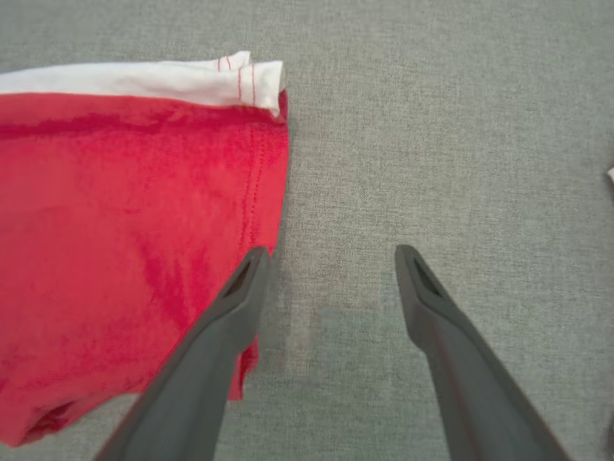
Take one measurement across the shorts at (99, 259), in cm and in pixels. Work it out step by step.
True size ≈ 14.5 cm
Endpoints: (99, 63), (99, 405)
Apparent size = 405 − 63 = 342 px
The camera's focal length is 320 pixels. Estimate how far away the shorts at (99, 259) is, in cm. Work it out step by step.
Depth = focal length × true size / apparent size = 320 × 14.5 / 342 = 13.6 cm
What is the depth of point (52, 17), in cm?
18.1
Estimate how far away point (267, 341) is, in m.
0.142
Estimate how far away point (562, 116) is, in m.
0.173
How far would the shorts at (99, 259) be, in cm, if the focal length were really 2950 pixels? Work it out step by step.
Depth = focal length × true size / apparent size = 2950 × 14.5 / 342 = 125.1 cm
